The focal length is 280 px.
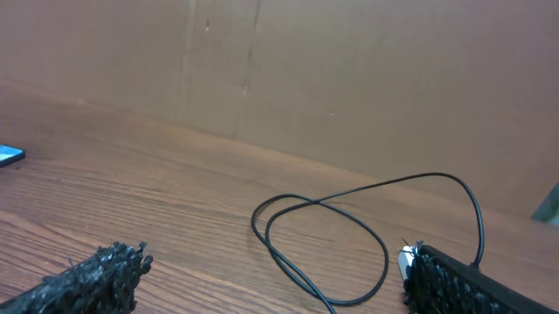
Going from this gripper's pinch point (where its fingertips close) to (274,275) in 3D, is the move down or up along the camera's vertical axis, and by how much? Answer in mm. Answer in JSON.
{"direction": "down", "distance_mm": 103}

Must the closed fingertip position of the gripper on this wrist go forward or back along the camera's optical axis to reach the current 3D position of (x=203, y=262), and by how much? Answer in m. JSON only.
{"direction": "forward", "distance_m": 0.226}

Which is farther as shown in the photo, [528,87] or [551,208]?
[551,208]

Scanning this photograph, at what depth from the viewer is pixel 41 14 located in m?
0.63

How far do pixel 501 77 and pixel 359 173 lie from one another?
1.049 ft

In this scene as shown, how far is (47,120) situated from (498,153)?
2.958ft

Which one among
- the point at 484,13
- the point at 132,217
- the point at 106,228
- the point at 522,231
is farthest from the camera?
the point at 522,231

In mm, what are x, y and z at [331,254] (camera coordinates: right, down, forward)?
(72, 131, 377)

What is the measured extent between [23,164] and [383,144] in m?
0.63

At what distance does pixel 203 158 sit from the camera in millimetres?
542

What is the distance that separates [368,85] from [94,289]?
574mm

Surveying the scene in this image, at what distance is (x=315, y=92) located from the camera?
58.9cm

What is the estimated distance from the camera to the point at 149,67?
0.63 m

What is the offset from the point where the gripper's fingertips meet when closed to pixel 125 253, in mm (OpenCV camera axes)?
(-47, -5, -7)

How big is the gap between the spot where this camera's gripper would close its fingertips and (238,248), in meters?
0.27

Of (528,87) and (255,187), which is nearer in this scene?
(255,187)

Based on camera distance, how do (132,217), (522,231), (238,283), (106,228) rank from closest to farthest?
(238,283) < (106,228) < (132,217) < (522,231)

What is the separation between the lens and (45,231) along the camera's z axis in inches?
12.34

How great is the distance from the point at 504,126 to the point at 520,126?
2.8cm

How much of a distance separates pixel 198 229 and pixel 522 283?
1.533 feet

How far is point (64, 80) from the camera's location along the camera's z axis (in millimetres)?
672

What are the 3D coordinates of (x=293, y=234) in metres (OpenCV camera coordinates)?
(0.022, 0.110, 0.397)

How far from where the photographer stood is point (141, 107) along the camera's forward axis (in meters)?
0.67

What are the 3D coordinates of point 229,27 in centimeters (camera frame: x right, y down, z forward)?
(-9.7, -26.0, 57.2)

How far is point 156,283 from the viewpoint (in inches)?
11.20

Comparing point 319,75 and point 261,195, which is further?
point 319,75

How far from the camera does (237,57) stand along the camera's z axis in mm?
590
